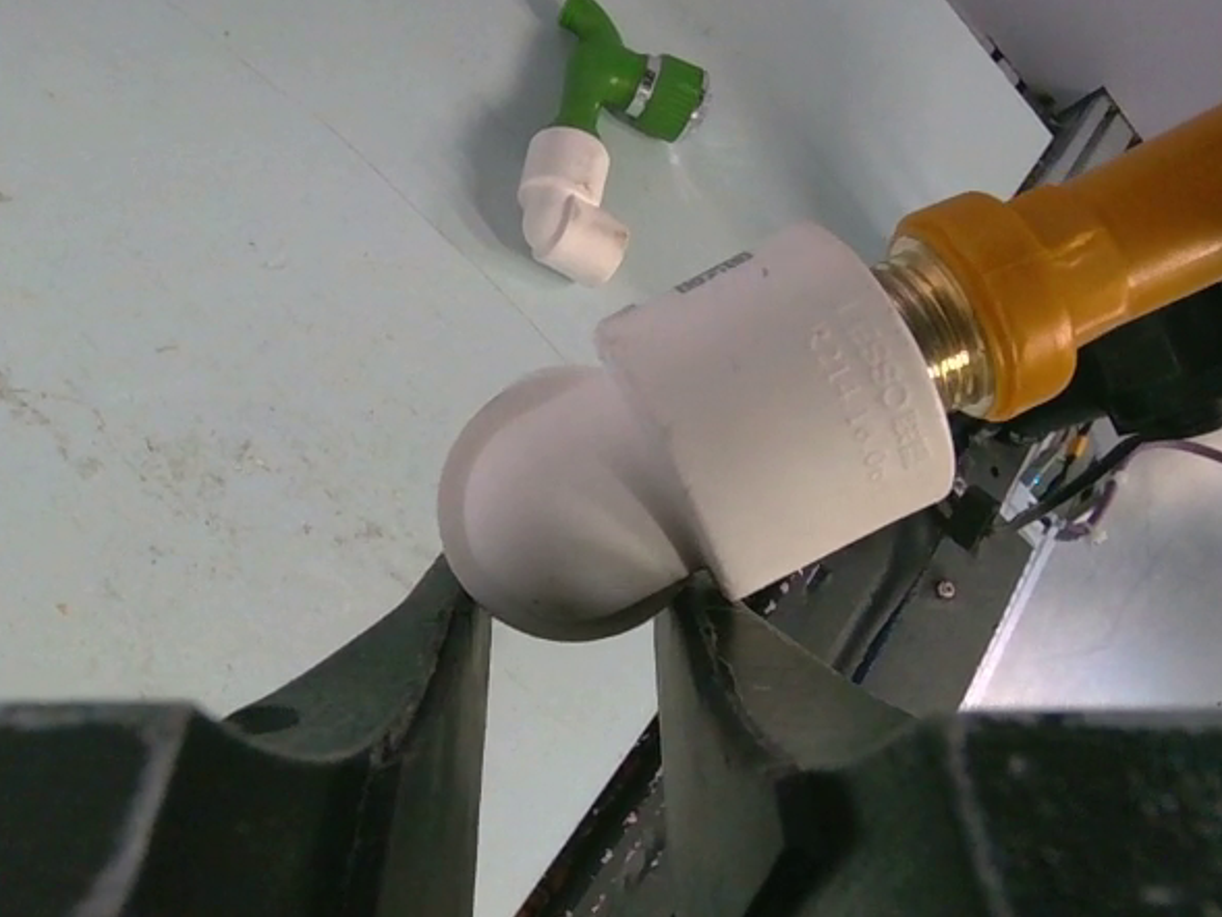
1. Width of the white elbow fitting located at (731, 451) please. Give it in cm. Return JSON.
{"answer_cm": 3.6}
2. Roughly how long would you say the white elbow fitting located at (731, 451) is (cm)? Return JSON.
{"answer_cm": 5.9}
3. So how far away from us is the green faucet located at (644, 86) in this picture (cm)? Return JSON.
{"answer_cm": 43.0}
4. At what distance from the camera does the white elbow fitting located at (731, 451) appear (cm)? Return JSON.
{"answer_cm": 9.8}
